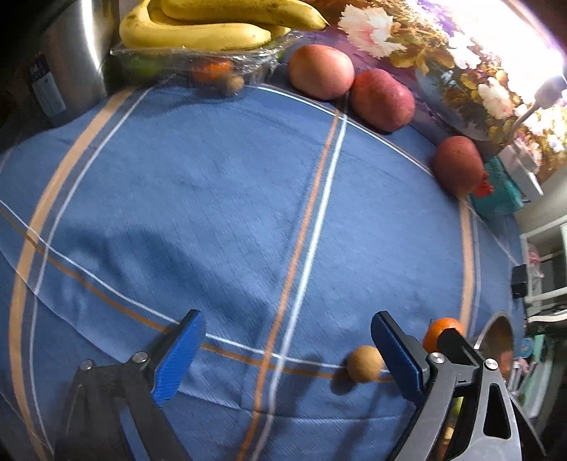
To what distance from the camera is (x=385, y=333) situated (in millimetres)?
90

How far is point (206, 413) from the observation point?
4.06 inches

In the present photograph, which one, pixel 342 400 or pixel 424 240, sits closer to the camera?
pixel 342 400

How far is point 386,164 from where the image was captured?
195mm

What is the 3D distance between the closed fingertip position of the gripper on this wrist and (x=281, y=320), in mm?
11

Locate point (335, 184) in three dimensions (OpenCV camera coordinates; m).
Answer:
(0.039, -0.053, 0.169)

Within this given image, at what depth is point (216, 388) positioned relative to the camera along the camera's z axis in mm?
110

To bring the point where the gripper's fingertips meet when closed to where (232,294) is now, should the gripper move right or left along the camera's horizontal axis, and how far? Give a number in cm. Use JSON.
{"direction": "left", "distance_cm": 3.3}

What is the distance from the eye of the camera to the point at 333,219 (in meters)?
0.161

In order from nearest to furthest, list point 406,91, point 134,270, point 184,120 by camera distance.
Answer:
1. point 134,270
2. point 184,120
3. point 406,91

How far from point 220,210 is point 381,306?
0.138 meters

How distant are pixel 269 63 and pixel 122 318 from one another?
0.758ft

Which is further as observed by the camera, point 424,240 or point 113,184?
point 424,240

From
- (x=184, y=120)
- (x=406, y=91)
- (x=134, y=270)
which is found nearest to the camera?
(x=134, y=270)

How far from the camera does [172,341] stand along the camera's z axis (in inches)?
2.97

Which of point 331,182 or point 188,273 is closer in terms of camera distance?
point 188,273

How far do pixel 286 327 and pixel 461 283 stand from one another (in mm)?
209

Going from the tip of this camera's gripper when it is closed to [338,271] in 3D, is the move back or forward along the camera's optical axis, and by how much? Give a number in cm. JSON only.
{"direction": "forward", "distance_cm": 2.1}

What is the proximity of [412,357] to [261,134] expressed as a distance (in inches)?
7.15

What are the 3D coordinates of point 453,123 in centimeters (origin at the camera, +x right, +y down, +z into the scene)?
(24.7, -18.6, 21.0)

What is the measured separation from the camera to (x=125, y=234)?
116mm

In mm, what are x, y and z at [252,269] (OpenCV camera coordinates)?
(-21, 12, 135)

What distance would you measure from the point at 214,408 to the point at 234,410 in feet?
0.043

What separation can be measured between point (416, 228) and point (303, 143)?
13.3 cm

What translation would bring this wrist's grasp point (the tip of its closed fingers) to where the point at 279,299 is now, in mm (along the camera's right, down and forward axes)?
(-5, -3, 5)

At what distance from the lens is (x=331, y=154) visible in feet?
0.580

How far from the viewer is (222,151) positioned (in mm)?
150
